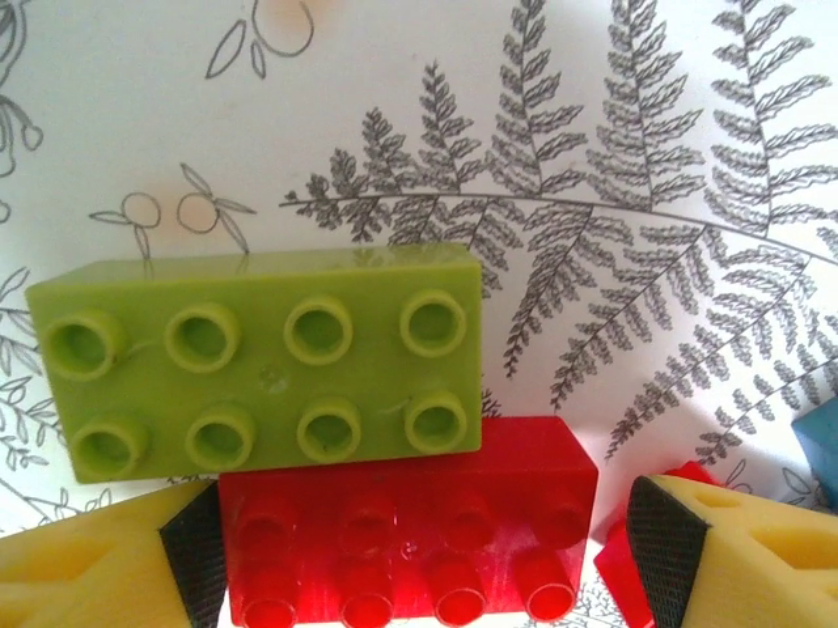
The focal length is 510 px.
Moving leftward in the image from the red lego at (407, 537), is the gripper heading toward or away from the lime lego at (263, 360)?
toward
If the photo were rotated 180 degrees, would the red lego at (407, 537) be to the left or right of the lime lego at (263, 360)?
left
